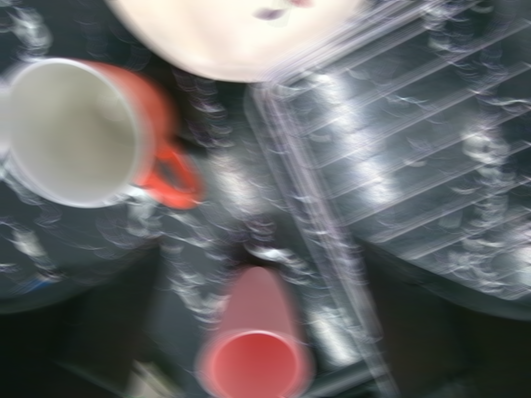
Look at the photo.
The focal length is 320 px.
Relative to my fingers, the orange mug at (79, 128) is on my left.
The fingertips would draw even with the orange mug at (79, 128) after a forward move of 110 mm.
